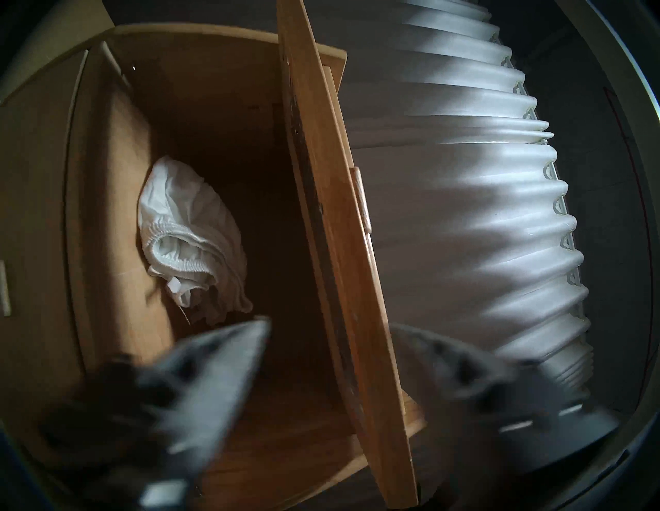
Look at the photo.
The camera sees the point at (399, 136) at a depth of 1.2 metres.
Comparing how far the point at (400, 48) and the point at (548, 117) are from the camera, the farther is the point at (548, 117).
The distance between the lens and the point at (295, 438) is 0.2 metres.
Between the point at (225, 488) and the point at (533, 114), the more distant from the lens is the point at (533, 114).
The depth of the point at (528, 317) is 1.3 metres.
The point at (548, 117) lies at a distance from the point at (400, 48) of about 1.2 metres.
